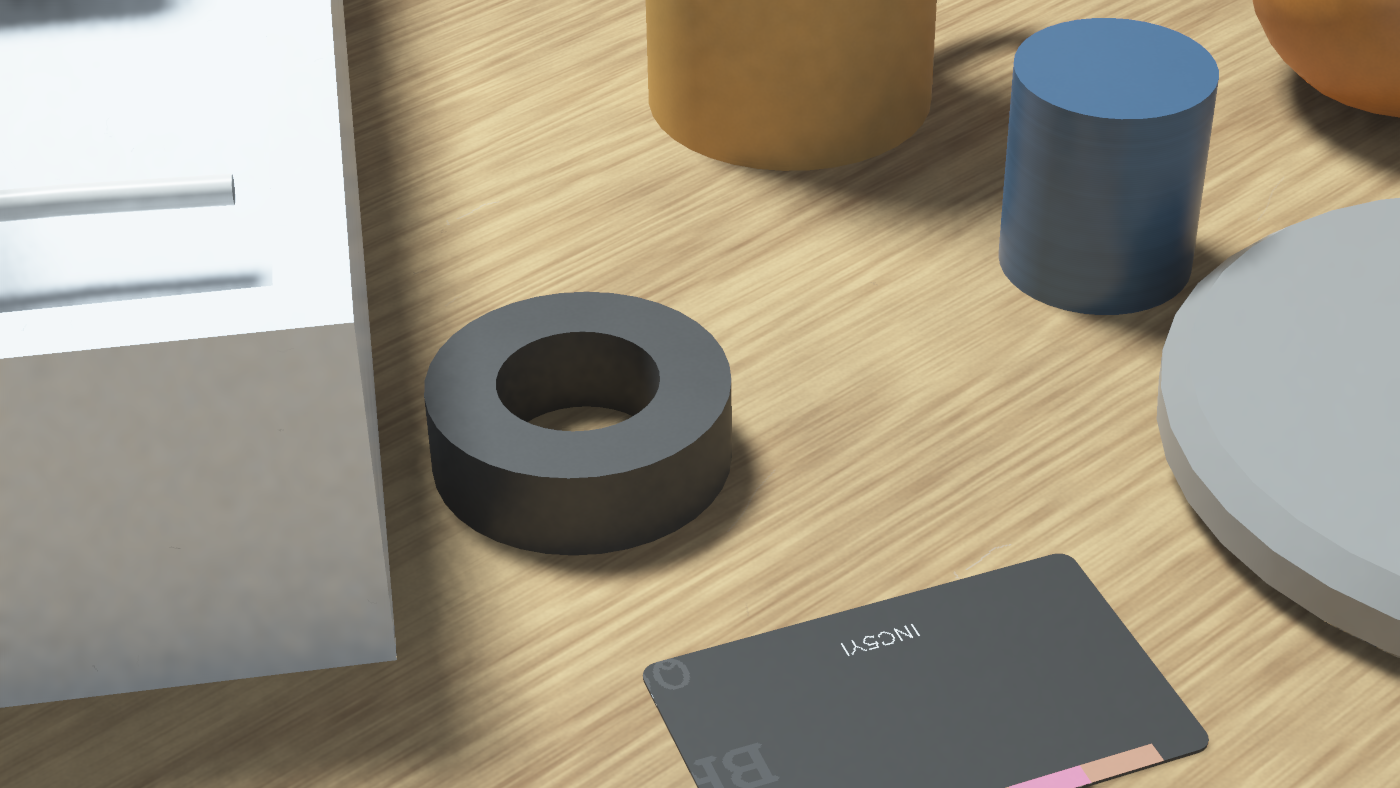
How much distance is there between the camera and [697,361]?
1.495ft

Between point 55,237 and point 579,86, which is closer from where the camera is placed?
point 55,237

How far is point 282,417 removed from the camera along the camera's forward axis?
0.381 m

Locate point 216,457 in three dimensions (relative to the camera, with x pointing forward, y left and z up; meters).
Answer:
(0.384, 0.080, -0.010)

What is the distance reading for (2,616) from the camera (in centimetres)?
39.7

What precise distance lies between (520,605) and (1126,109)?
16.0cm

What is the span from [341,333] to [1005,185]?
0.601 ft

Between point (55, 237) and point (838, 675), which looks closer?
point (838, 675)

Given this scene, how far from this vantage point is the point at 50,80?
0.579m

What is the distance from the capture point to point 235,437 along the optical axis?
382 millimetres

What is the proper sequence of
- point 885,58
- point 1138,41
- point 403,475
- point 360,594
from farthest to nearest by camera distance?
point 885,58 > point 1138,41 > point 403,475 > point 360,594

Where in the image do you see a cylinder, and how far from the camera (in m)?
[1105,164], 0.476 m

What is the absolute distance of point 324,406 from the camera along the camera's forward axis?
38.1 cm

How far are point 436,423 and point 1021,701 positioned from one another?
0.122 metres

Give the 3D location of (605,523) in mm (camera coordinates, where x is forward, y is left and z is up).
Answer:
(435, 18, -24)

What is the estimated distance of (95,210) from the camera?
0.497m

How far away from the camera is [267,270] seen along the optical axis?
20.12 inches

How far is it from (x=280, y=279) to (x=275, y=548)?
48 mm
